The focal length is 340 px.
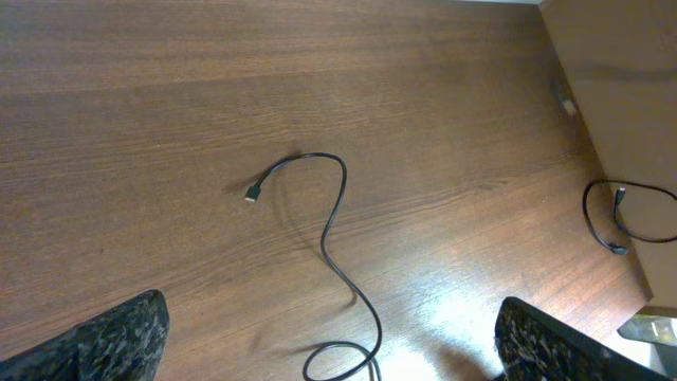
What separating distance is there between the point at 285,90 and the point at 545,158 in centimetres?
61.6

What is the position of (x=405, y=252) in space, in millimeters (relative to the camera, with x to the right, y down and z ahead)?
(109, 100, 563)

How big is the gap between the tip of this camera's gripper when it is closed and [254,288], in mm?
383

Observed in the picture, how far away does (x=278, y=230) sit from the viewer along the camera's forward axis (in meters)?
0.481

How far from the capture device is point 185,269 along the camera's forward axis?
1.381ft

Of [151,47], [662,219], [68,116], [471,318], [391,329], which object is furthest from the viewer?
[662,219]

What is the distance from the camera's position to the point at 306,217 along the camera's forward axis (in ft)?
1.650

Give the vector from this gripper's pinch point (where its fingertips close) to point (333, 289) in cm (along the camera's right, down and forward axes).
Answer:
(-0.7, 10.8, 40.1)

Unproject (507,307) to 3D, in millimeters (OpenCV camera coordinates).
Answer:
(46, 32, 93)

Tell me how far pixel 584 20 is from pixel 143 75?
39.19 inches

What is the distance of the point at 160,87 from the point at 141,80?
0.023m

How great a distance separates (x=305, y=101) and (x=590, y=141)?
30.93 inches

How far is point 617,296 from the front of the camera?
78.6cm

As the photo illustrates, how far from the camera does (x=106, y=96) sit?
42.6cm

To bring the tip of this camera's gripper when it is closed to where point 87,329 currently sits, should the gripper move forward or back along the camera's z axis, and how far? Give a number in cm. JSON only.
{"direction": "back", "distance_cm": 2.7}

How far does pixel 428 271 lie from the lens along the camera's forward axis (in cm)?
57.5

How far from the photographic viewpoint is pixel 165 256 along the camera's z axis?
16.32 inches

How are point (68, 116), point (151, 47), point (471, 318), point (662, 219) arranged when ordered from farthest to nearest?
point (662, 219) > point (471, 318) > point (151, 47) > point (68, 116)

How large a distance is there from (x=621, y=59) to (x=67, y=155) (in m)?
1.097

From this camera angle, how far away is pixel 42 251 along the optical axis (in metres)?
0.366

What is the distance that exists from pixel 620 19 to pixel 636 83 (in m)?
0.152

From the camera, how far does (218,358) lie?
0.414 metres

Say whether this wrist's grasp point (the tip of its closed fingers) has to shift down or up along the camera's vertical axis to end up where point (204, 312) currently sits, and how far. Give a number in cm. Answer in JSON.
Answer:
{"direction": "down", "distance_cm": 11.5}

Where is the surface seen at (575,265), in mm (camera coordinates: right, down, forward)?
(520, 162, 747)

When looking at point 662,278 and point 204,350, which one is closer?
point 204,350
